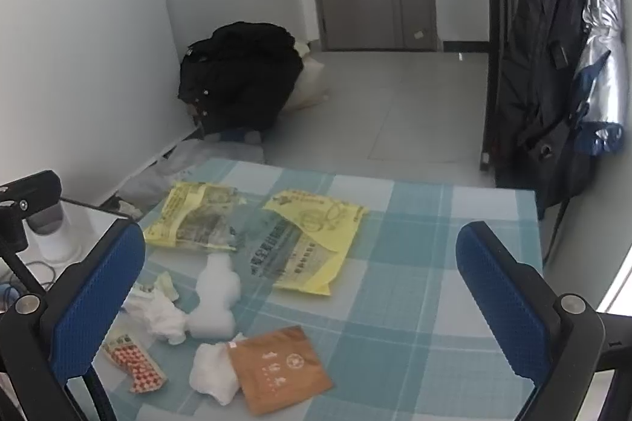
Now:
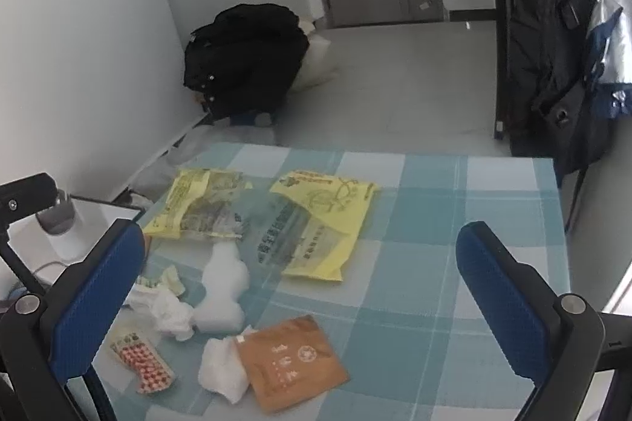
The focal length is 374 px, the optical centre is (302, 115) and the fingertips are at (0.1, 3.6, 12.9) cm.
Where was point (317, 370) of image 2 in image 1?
[303, 377]
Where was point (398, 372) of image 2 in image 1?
[380, 381]
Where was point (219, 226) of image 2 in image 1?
[214, 237]
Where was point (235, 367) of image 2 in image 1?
[226, 371]
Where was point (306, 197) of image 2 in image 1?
[298, 216]
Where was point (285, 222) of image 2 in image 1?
[278, 238]
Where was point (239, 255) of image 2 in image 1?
[232, 267]
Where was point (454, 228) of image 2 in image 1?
[436, 251]
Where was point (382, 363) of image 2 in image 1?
[365, 373]
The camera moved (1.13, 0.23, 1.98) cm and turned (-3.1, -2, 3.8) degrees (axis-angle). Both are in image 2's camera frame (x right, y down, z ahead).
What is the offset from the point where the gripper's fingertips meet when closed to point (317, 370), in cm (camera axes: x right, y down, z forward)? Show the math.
Match in image 1: (303, 377)
Lens distortion: too large to triangulate
Estimated depth ≈ 21.1 cm
Right of the camera ≈ 1.0 cm
Down from the camera ≈ 17.3 cm
Offset = (right, down, depth) - fingertips = (1.0, 17.3, 21.1) - (0.1, 3.6, 12.9) = (0.9, 13.7, 8.2) cm
Is that point where the fingertips would close? no
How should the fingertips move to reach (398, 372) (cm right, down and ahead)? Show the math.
Match in image 1: (380, 381)
Lens distortion: too large to triangulate
Estimated depth ≈ 20.0 cm
Right of the camera ≈ 6.4 cm
Down from the camera ≈ 17.1 cm
Offset = (right, down, depth) - fingertips = (6.4, 17.1, 20.0) - (0.1, 3.6, 12.9) = (6.3, 13.5, 7.1) cm
Is that point where the fingertips would close? no
